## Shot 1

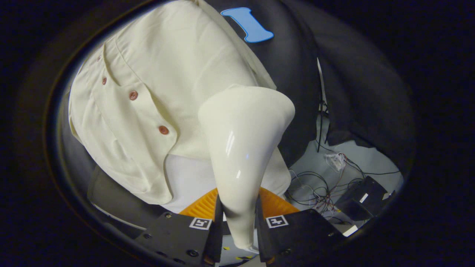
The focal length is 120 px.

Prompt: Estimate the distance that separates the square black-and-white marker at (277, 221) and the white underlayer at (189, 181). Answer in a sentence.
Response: The distance of the square black-and-white marker at (277, 221) from the white underlayer at (189, 181) is about 16.9 cm.

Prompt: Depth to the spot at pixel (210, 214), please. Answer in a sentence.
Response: The spot at pixel (210, 214) is at a depth of 7.9 cm.

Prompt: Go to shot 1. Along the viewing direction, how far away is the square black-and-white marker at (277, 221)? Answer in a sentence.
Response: Measured from the camera, the square black-and-white marker at (277, 221) is 5.9 cm away.

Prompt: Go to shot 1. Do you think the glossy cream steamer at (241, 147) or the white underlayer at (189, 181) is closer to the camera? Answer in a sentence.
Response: Between the glossy cream steamer at (241, 147) and the white underlayer at (189, 181), the lens is nearest to the glossy cream steamer.

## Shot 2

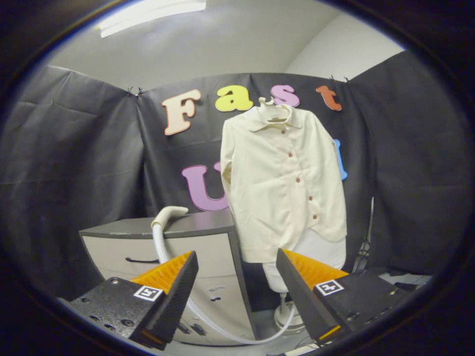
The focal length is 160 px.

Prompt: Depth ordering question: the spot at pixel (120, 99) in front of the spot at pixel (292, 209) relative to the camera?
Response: Nope.

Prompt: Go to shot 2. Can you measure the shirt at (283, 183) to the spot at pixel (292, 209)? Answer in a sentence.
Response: The distance of the shirt at (283, 183) from the spot at pixel (292, 209) is about 10.6 cm.

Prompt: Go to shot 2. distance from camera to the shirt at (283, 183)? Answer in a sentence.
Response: The distance from the camera to the shirt at (283, 183) is 52.7 cm.

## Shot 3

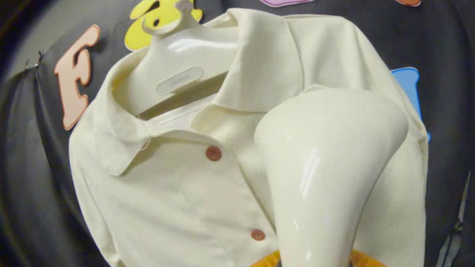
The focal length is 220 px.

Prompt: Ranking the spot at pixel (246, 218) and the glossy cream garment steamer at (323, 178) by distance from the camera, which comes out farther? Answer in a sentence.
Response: Between the spot at pixel (246, 218) and the glossy cream garment steamer at (323, 178), the one lying at greater depth is the spot at pixel (246, 218).

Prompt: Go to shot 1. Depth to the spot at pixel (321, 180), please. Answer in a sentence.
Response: The spot at pixel (321, 180) is at a depth of 75.6 cm.

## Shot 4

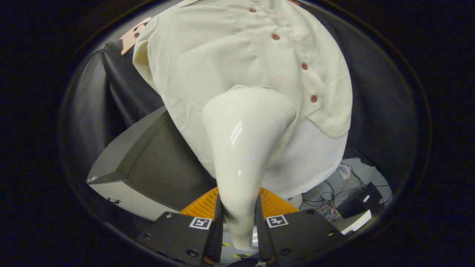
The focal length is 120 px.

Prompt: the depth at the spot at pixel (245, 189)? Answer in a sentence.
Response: The distance from the camera to the spot at pixel (245, 189) is 10.0 cm.

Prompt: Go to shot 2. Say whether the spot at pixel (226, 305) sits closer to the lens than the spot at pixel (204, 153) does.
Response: Yep.

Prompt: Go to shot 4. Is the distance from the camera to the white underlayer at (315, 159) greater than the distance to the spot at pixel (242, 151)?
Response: Yep.

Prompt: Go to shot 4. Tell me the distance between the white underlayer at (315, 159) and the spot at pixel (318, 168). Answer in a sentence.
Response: Measured point to point, the white underlayer at (315, 159) and the spot at pixel (318, 168) are 5.0 cm apart.

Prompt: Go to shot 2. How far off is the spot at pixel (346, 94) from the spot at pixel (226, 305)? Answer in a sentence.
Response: The spot at pixel (226, 305) and the spot at pixel (346, 94) sit about 177.3 cm from each other.

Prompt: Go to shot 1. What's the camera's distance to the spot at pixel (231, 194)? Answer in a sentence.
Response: The distance from the camera to the spot at pixel (231, 194) is 10.0 cm.

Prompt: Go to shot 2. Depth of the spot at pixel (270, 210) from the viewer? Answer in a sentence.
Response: Along the camera's viewing axis, the spot at pixel (270, 210) is 51.0 cm out.

